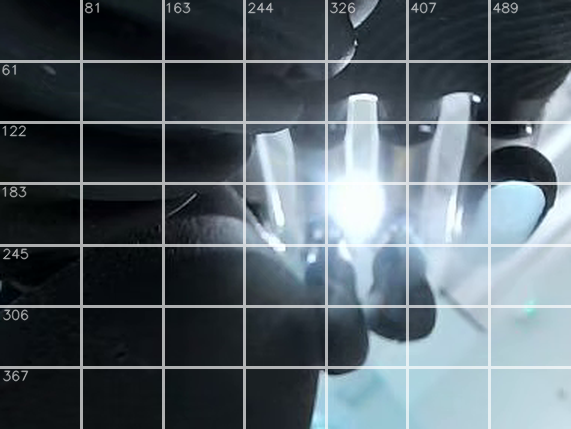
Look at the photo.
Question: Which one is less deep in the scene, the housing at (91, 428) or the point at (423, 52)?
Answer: the housing at (91, 428)

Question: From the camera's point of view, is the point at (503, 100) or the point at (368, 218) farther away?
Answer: the point at (368, 218)

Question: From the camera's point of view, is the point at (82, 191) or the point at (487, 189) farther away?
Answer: the point at (487, 189)

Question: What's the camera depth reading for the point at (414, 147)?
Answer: about 0.114 meters

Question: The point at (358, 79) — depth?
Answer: about 0.093 meters

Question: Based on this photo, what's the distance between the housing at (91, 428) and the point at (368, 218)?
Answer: about 0.093 meters

